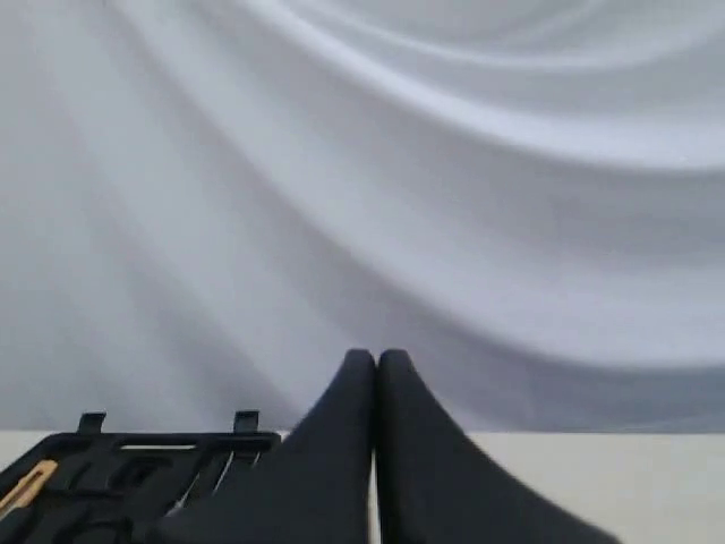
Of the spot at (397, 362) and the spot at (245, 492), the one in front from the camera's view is the spot at (245, 492).
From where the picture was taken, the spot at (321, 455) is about 7.4 centimeters away.
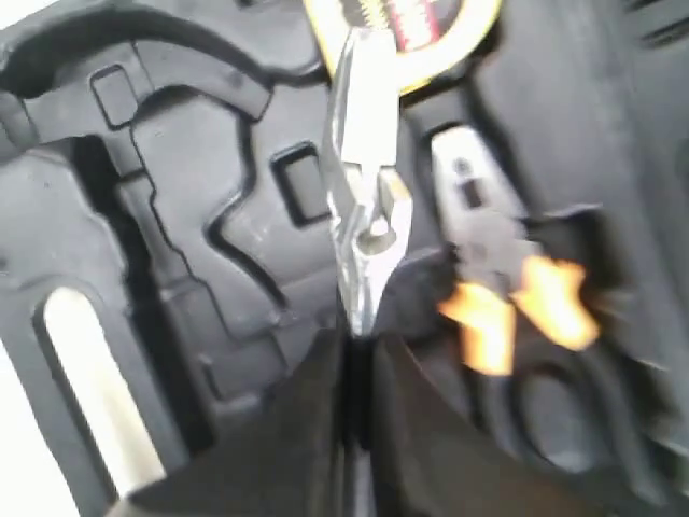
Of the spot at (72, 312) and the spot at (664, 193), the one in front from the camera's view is the spot at (664, 193).
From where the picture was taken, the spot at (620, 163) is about 16.3 centimeters away.
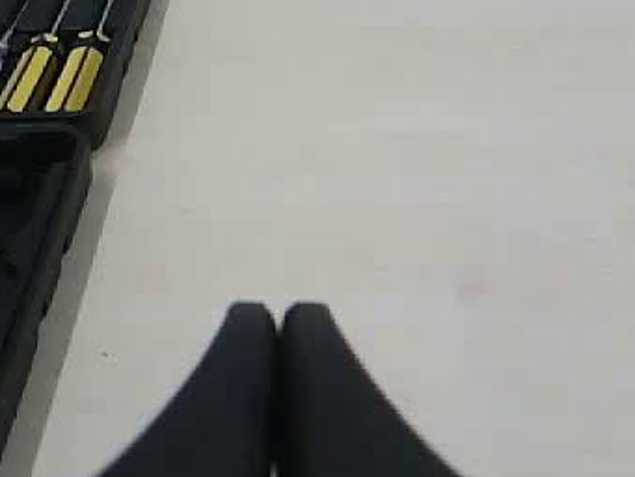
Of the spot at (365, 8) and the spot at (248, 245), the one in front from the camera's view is the spot at (248, 245).
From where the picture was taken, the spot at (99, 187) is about 41.2 centimeters away.
